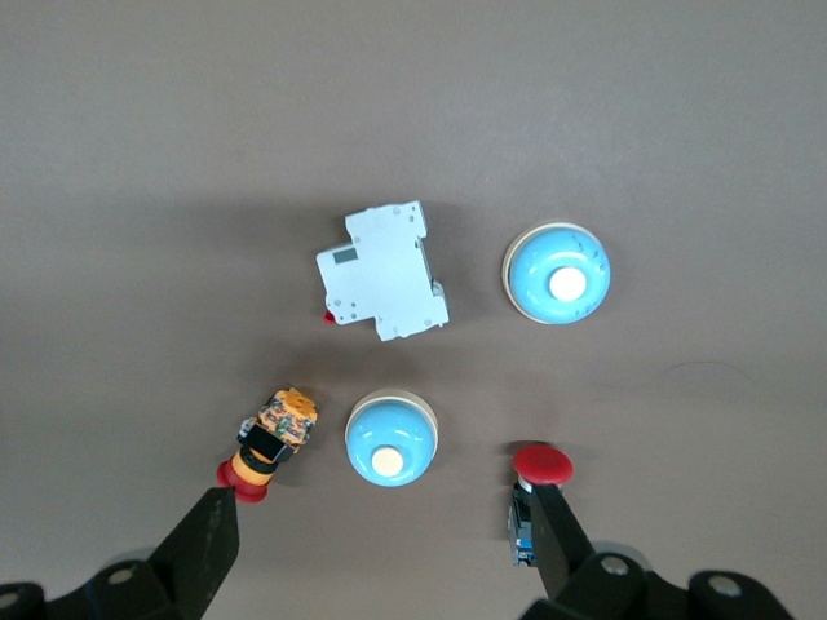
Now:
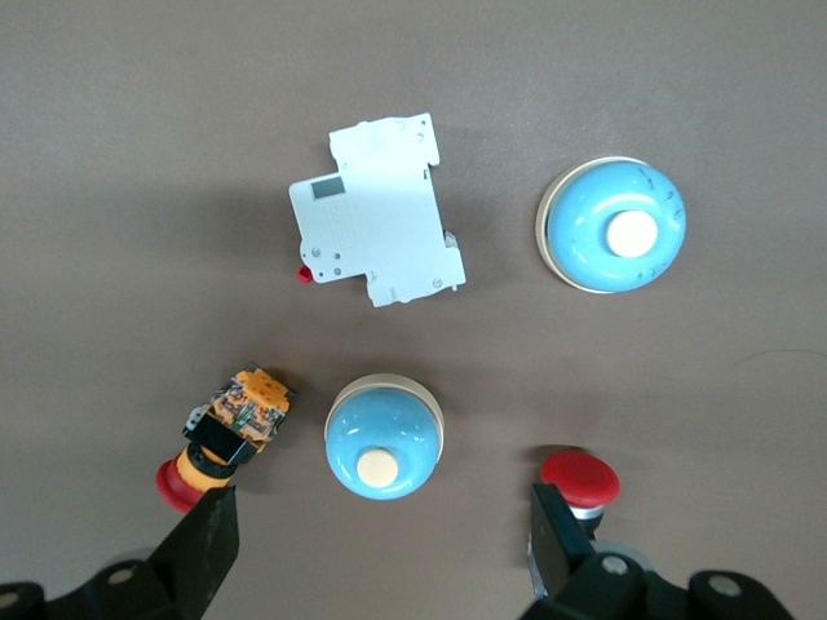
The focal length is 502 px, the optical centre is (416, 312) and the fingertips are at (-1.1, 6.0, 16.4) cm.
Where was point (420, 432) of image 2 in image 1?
[419, 433]
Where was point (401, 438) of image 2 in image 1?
[404, 438]
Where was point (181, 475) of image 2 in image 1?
[236, 472]
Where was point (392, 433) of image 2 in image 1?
[398, 435]
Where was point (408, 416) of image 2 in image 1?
[410, 421]
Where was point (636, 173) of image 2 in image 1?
[570, 239]
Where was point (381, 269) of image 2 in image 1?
[386, 313]
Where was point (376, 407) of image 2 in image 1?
[385, 415]
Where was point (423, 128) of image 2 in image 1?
[413, 212]
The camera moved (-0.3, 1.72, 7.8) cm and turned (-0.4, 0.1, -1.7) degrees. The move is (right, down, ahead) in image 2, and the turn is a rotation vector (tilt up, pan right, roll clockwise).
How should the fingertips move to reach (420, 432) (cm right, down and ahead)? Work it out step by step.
Same point in image 1: (419, 433)
Lens distortion: small
With the camera's turn undone = (419, 433) rotated by (0.4, -0.1, 1.7) degrees = (415, 429)
Parallax in x = 415 - 420 = -5 px, too small to triangulate
Estimated depth ≈ 24.5 cm
Right of the camera = (x - centre x) · depth / focal length = (420 - 416) · 24.5 / 502 = 0.2 cm
Down from the camera = (y - centre y) · depth / focal length = (432 - 312) · 24.5 / 502 = 5.9 cm
From the fingertips = (right, down, depth) - fingertips = (0.2, 5.9, 24.5) - (-1.1, 6.0, 16.4) = (1.3, -0.1, 8.1) cm
Between the fingers? no
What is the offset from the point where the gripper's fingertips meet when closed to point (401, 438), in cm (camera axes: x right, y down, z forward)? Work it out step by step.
Same point in image 1: (404, 438)
Lens distortion: small
With the camera's turn undone = (404, 438) rotated by (0.4, -0.1, 1.7) degrees = (399, 434)
Parallax in y = 434 - 438 = -4 px, too small to triangulate
Estimated depth ≈ 24.1 cm
Right of the camera = (x - centre x) · depth / focal length = (401 - 416) · 24.1 / 502 = -0.7 cm
Down from the camera = (y - centre y) · depth / focal length = (438 - 312) · 24.1 / 502 = 6.0 cm
From the fingertips = (right, down, depth) - fingertips = (-0.7, 6.0, 24.1) - (-1.1, 6.0, 16.4) = (0.4, 0.0, 7.7) cm
Between the fingers? no
